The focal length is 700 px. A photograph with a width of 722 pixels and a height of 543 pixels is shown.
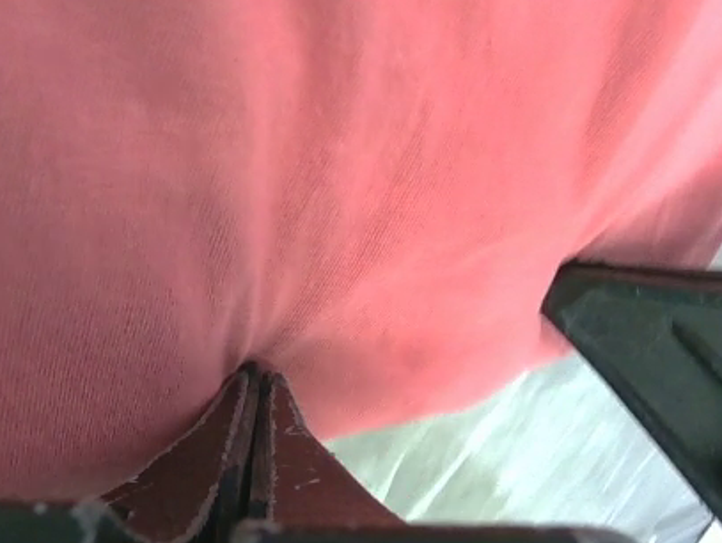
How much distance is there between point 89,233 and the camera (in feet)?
0.32

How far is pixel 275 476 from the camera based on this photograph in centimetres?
8.7

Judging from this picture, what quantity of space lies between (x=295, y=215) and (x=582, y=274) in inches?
4.10

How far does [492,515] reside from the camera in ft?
1.03

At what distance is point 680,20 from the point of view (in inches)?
6.91

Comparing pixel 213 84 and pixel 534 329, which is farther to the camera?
pixel 534 329

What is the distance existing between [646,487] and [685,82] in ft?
1.15

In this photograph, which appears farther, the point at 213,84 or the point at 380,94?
the point at 380,94

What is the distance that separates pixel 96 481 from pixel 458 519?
8.22 inches

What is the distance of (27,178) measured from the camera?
90 millimetres

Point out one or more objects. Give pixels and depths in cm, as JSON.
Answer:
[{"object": "cloth", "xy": [169, 141], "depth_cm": 10.1}]

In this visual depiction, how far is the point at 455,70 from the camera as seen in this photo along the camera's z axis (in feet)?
0.45

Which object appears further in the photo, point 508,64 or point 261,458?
point 508,64

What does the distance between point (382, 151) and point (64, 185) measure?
0.06 metres

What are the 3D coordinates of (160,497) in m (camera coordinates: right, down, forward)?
(-0.023, 0.026, 0.077)

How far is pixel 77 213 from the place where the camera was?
96 mm

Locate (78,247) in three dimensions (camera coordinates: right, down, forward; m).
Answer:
(-0.041, -0.004, 0.098)

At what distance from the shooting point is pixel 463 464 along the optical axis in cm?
26.8
